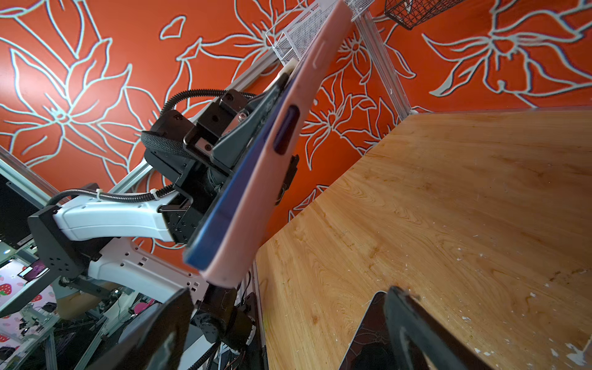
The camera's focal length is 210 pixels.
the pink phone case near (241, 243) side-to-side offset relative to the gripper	Left 13 mm
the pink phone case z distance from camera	59 mm
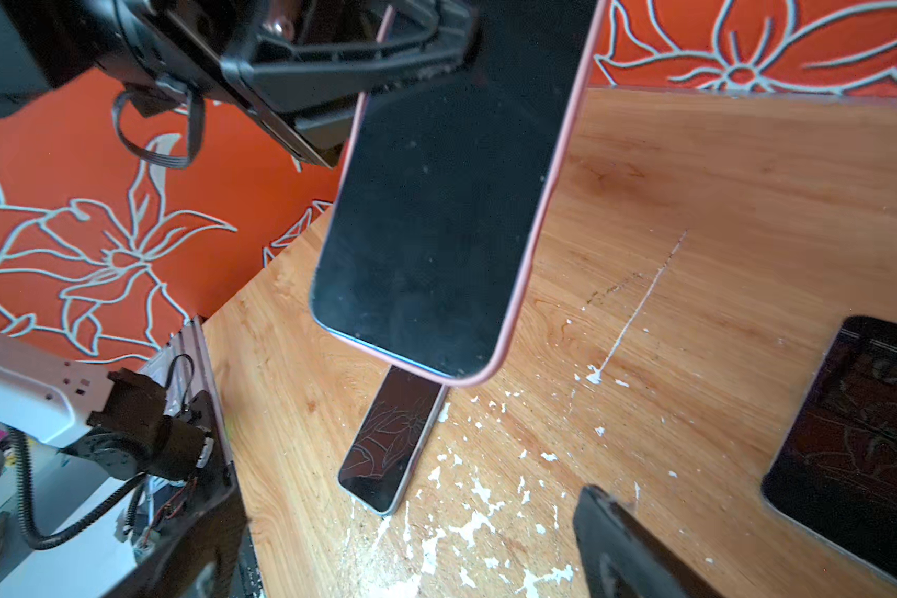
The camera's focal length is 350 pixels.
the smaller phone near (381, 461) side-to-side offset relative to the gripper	Left 25 mm
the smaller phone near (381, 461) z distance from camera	341 mm
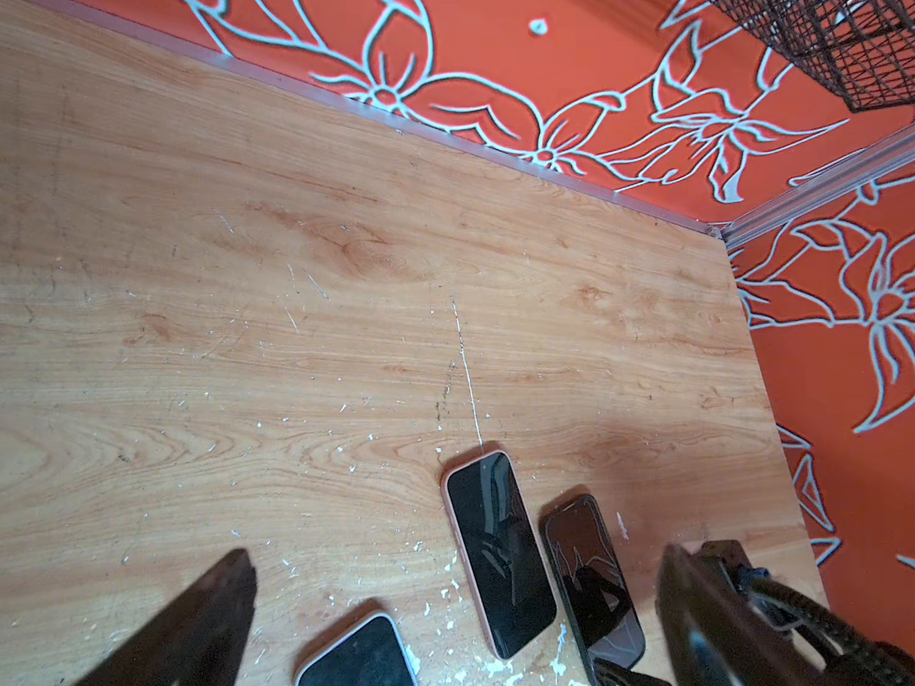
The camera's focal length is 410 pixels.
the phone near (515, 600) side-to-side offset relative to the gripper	Right 59 mm
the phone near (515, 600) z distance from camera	352 mm
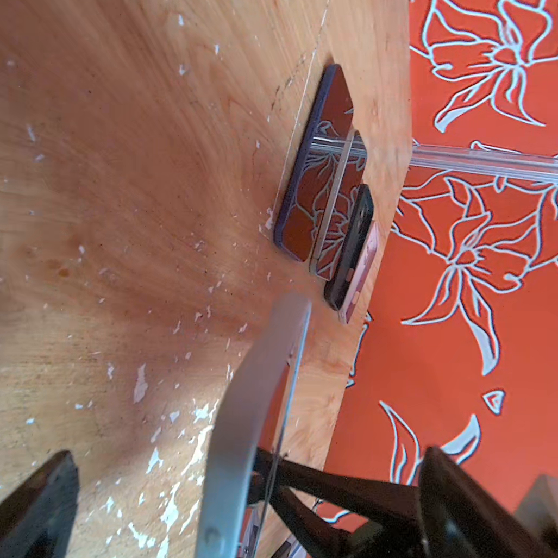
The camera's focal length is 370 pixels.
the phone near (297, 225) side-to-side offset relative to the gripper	Right 49 mm
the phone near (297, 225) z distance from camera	302 mm
